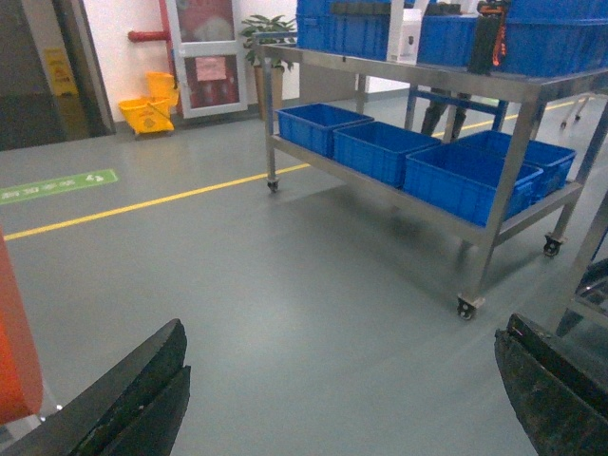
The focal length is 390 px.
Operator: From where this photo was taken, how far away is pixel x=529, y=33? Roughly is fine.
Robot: 130 cm.
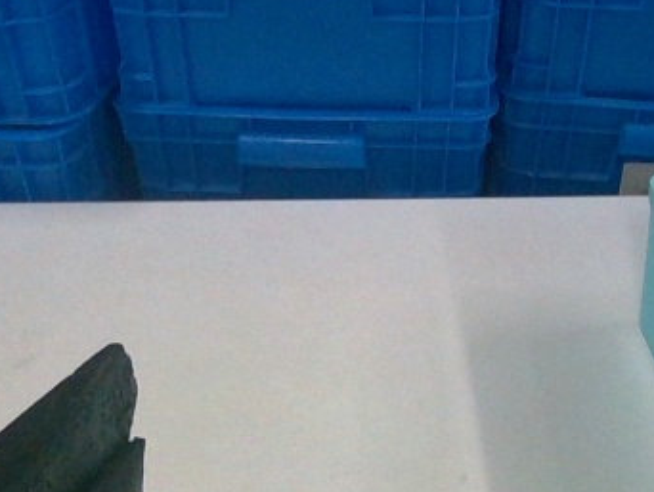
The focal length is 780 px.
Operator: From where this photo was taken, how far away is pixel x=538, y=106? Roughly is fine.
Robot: 64 cm.
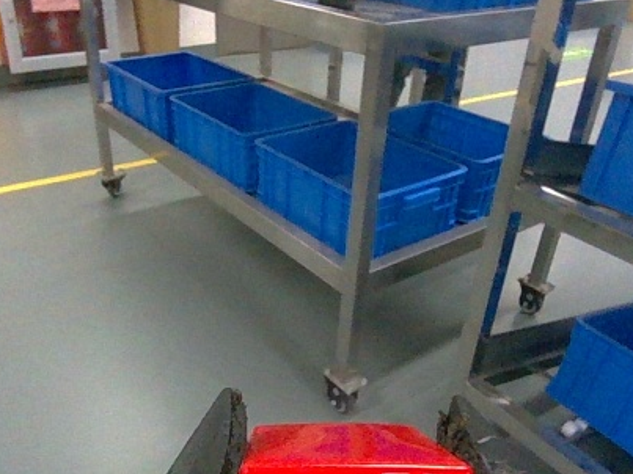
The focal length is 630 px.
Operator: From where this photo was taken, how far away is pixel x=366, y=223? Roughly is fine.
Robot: 129 cm.
